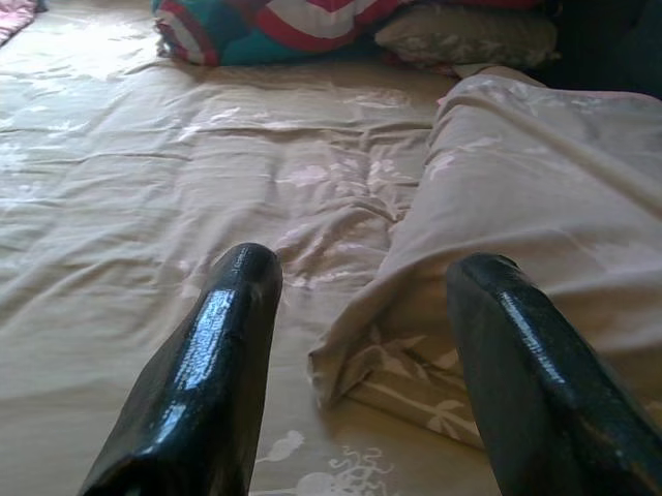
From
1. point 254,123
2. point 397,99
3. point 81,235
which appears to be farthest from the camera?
point 397,99

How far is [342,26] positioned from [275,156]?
399 mm

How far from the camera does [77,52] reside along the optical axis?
2.852ft

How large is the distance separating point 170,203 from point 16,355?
0.249 metres

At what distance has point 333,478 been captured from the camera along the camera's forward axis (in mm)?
313

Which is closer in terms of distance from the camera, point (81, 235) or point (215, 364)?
point (215, 364)

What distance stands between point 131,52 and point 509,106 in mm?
796

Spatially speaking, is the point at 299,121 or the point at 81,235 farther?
the point at 299,121

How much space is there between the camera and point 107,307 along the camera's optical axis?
0.409m

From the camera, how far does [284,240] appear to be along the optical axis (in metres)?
0.506

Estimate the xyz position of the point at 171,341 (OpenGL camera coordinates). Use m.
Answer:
(-0.027, -0.015, -0.067)

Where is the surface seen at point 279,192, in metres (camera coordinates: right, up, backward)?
(-0.080, 0.082, -0.593)

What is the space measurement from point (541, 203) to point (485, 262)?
380 millimetres

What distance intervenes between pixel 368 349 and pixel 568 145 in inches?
15.08

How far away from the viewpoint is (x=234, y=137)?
691 millimetres

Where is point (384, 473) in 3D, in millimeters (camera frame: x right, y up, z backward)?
(37, -173, -319)

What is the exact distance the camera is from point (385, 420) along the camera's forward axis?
1.149 feet

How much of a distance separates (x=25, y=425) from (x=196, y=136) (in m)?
0.485

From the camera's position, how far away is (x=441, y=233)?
0.375 m

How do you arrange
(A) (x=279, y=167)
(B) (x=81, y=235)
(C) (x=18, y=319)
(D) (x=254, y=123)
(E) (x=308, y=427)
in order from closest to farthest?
(E) (x=308, y=427), (C) (x=18, y=319), (B) (x=81, y=235), (A) (x=279, y=167), (D) (x=254, y=123)

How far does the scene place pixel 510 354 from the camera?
7.1cm

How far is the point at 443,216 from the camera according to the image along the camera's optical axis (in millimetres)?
402

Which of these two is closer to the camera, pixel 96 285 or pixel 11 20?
pixel 96 285
